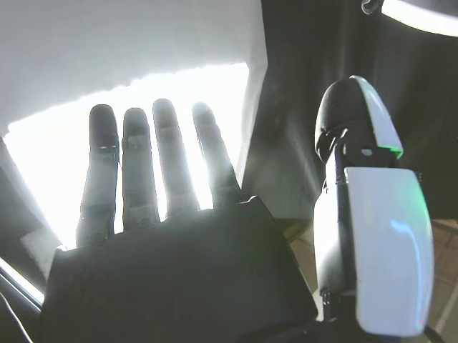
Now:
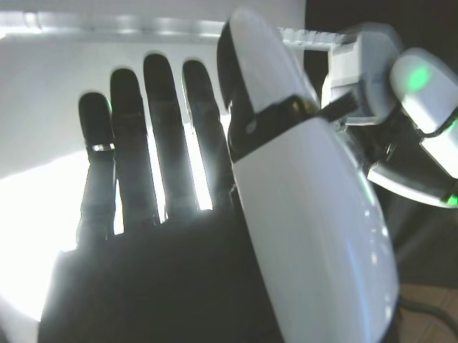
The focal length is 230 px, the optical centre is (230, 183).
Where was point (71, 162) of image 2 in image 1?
[86, 97]
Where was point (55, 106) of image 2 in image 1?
[72, 50]
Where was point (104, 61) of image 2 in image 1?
[105, 15]
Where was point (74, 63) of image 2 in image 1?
[83, 17]
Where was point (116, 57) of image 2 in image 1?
[113, 12]
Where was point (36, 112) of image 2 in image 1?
[59, 55]
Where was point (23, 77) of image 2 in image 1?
[48, 28]
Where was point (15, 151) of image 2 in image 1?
[45, 87]
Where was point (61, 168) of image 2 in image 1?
[79, 102]
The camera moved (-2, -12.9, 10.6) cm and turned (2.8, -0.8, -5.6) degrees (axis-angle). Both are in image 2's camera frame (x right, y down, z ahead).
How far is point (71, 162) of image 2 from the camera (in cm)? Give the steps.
Match in image 1: (86, 97)
Lens distortion: too large to triangulate
Depth ≈ 30.0 cm
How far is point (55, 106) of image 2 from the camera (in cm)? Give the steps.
Match in image 1: (72, 50)
Lens distortion: too large to triangulate
Depth ≈ 26.3 cm
